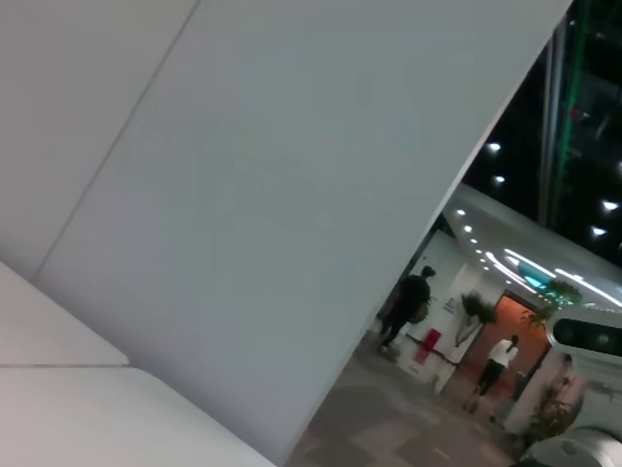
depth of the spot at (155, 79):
91.2 centimetres
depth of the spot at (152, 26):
91.9 centimetres
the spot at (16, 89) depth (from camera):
96.3 centimetres
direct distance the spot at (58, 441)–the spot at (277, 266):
34.6 centimetres
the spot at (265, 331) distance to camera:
84.9 centimetres
